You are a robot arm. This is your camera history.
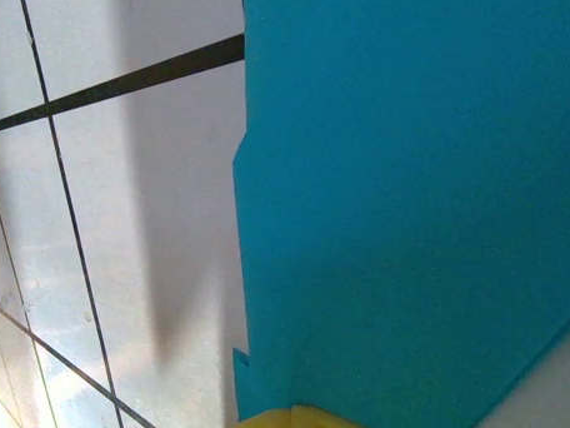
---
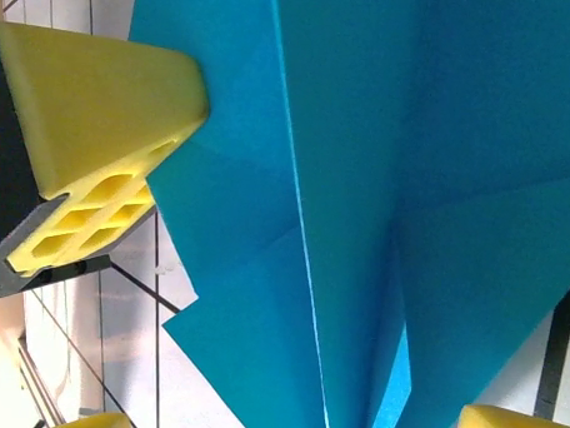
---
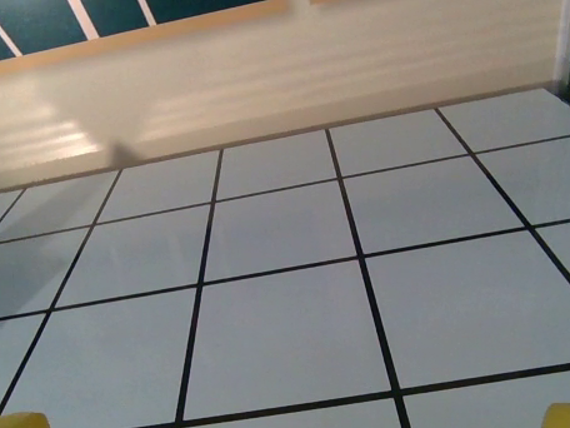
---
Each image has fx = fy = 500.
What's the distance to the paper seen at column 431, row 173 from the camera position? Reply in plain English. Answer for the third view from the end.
The camera depth at the paper seen at column 431, row 173 is 61 millimetres.
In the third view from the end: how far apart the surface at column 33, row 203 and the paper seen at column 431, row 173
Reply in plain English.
In the real scene, the surface at column 33, row 203 and the paper seen at column 431, row 173 are separated by 170 millimetres, point to point.
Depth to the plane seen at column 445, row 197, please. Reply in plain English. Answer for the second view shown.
The distance from the camera to the plane seen at column 445, row 197 comes out to 94 millimetres.
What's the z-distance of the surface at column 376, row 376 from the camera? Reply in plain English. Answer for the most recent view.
The range from the camera to the surface at column 376, row 376 is 222 millimetres.
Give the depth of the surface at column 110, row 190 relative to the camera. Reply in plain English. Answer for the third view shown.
The camera is separated from the surface at column 110, row 190 by 444 millimetres.
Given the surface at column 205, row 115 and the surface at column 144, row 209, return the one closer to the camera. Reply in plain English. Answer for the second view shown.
The nearer to the camera, of the surface at column 205, row 115 and the surface at column 144, row 209, is the surface at column 205, row 115.
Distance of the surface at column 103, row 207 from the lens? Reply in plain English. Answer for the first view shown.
The distance from the camera to the surface at column 103, row 207 is 138 millimetres.
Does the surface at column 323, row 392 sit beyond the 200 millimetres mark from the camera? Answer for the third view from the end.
no
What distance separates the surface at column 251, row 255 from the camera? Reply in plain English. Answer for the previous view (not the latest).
From the look of it, the surface at column 251, row 255 is 111 millimetres from the camera.
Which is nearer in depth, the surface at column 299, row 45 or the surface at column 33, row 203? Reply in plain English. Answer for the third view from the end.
For the surface at column 299, row 45 versus the surface at column 33, row 203, closer to the camera is the surface at column 299, row 45.
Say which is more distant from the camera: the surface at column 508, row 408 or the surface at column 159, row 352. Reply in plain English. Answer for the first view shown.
Given the surface at column 508, row 408 and the surface at column 159, row 352, the farther one from the lens is the surface at column 159, row 352.
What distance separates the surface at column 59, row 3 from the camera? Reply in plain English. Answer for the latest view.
The camera sees the surface at column 59, row 3 at a depth of 434 millimetres.
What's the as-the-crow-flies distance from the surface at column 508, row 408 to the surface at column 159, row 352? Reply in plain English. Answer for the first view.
The Euclidean distance from the surface at column 508, row 408 to the surface at column 159, row 352 measures 97 millimetres.
